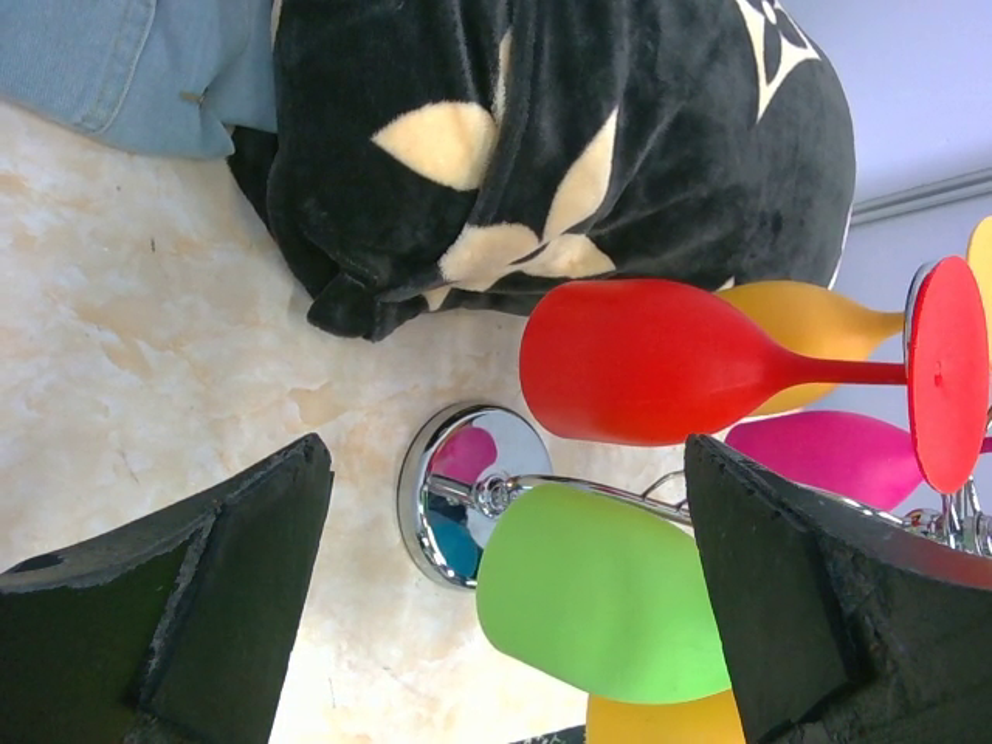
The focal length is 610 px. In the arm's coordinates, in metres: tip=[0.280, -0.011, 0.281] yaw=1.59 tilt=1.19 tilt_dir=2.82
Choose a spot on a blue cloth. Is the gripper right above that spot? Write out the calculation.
Blue cloth: pixel (143, 76)
Going straight down, the gripper lands at: (212, 474)
Offset right in the picture ≈ -0.065 m
Offset up in the picture ≈ 0.202 m
Picture right, in the arm's axes = (cos(yaw), sin(yaw)) = (cos(1.59), sin(1.59)) = (-0.019, 1.000)
Picture up, in the arm's axes = (-sin(yaw), cos(yaw)) = (-1.000, -0.019)
Move = offset right × picture right + offset up × picture up = -0.065 × (-0.019, 1.000) + 0.202 × (-1.000, -0.019) = (-0.201, -0.069) m
Target = tip + move = (0.280, -0.011) + (-0.201, -0.069) = (0.079, -0.080) m
Length of the move = √((-0.201)² + (-0.069)²) = 0.213 m
Lined up (within 0.02 m)? 0.213 ≥ 0.02, so no
